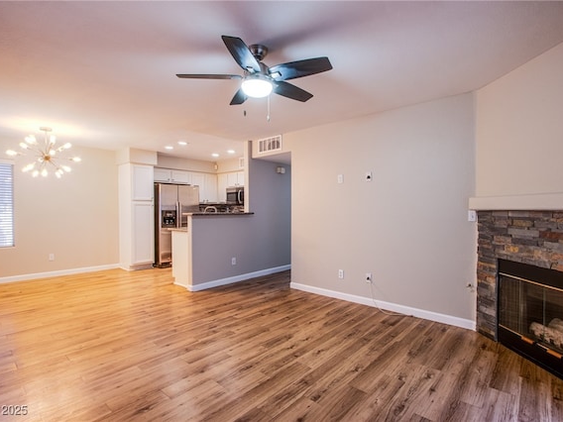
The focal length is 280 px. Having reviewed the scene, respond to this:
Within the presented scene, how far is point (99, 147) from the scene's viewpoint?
234 inches

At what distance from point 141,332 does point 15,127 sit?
3952 mm

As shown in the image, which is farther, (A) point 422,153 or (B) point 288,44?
(A) point 422,153

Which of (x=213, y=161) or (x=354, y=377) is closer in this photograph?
(x=354, y=377)

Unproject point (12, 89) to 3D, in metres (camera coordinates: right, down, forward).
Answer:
(-2.79, -1.26, 3.02)

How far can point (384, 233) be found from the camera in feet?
11.6

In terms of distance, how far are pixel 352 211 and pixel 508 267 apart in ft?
5.86

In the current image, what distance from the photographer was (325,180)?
13.6 ft

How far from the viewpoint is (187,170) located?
7.21m

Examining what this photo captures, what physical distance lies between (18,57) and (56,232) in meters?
4.24

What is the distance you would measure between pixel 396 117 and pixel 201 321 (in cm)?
335

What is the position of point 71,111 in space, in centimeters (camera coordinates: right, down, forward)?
(-268, -127, 369)

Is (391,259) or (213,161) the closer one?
(391,259)

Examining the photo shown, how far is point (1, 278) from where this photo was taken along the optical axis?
5029mm

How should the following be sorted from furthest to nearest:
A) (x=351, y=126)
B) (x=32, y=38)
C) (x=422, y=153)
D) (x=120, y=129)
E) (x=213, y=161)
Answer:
(x=213, y=161)
(x=120, y=129)
(x=351, y=126)
(x=422, y=153)
(x=32, y=38)

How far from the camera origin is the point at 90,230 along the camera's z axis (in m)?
6.01

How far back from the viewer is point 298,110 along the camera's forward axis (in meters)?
3.52

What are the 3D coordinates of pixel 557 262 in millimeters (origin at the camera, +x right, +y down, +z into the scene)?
(2139, 395, 2137)

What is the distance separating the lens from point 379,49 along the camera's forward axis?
215 cm

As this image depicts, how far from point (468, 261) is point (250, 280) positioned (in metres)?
3.37

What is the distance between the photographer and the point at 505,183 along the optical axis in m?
2.55

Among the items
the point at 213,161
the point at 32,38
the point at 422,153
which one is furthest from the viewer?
the point at 213,161

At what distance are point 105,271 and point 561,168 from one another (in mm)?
7156
